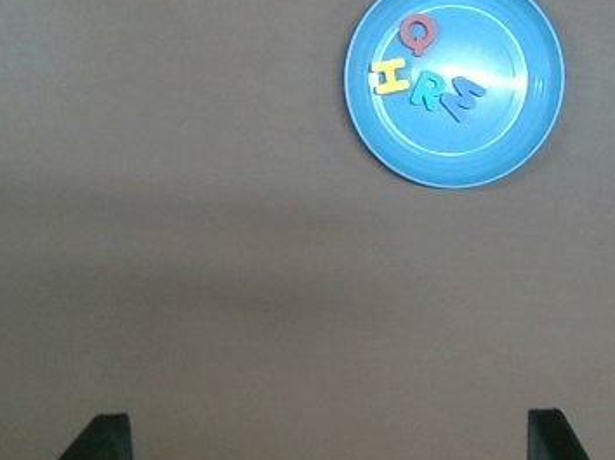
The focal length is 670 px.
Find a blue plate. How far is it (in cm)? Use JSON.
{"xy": [454, 66], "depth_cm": 62.2}
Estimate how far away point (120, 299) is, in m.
0.65
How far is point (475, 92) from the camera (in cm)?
62.2
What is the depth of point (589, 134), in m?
0.63
